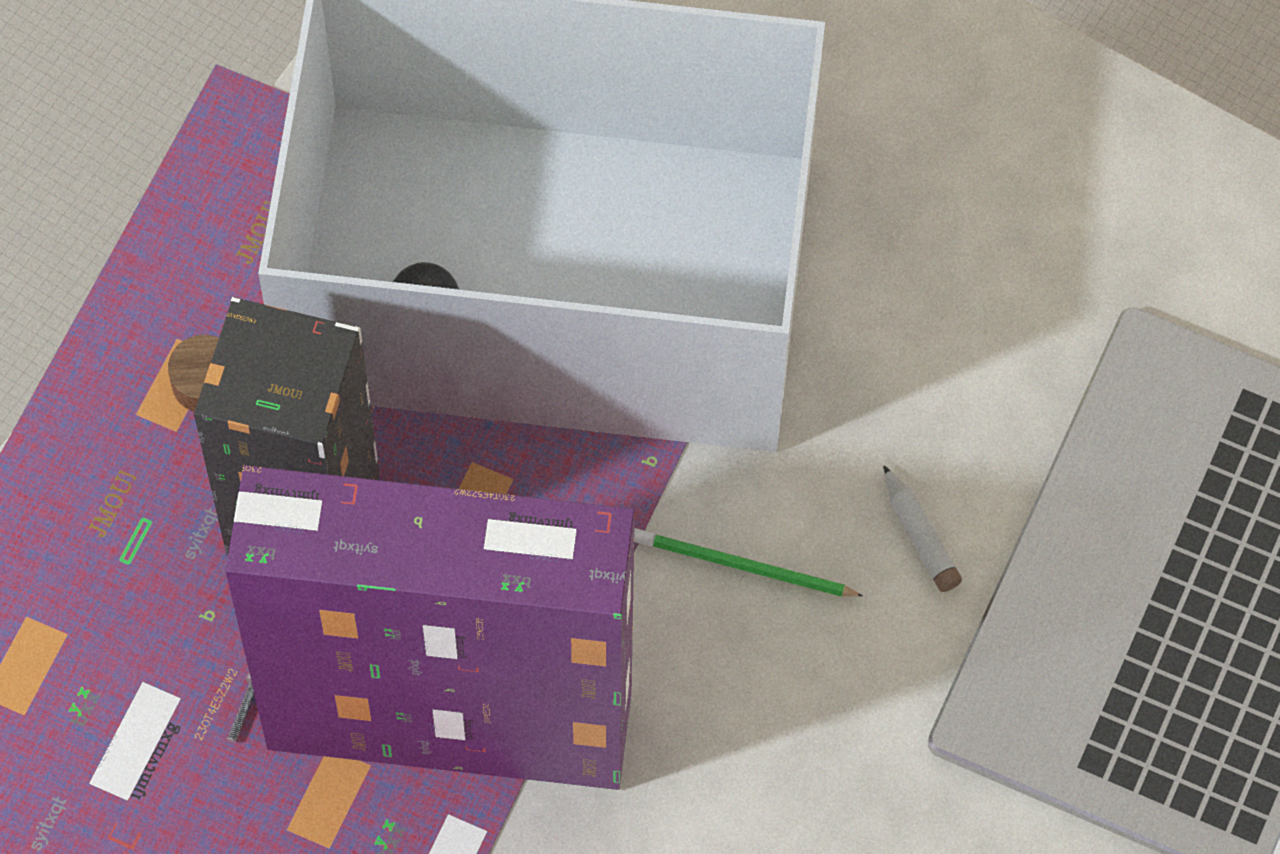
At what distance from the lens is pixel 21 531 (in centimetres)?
242.6

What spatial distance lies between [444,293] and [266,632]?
0.769 ft

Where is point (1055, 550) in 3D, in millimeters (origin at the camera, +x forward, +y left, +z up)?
(2416, -245, -73)

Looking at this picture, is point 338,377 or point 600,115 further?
point 600,115

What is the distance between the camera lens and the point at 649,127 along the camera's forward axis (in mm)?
2511

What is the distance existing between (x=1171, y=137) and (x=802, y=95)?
24.9cm

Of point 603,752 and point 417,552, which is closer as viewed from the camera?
point 417,552

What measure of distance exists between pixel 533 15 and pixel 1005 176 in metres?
0.33

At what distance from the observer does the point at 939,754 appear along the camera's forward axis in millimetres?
2371

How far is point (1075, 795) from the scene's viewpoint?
2.36m

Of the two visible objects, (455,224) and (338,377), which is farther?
(455,224)

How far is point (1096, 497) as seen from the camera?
2.43 m

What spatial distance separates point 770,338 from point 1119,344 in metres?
0.27

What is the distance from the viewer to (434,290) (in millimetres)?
2303

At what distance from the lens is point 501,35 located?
242.7cm

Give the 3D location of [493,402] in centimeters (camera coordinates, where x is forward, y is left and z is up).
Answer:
(243.3, 8.7, 1.5)

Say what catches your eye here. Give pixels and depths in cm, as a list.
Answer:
- pencil [743, 564]: 241.3 cm

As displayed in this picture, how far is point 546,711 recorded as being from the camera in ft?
7.39
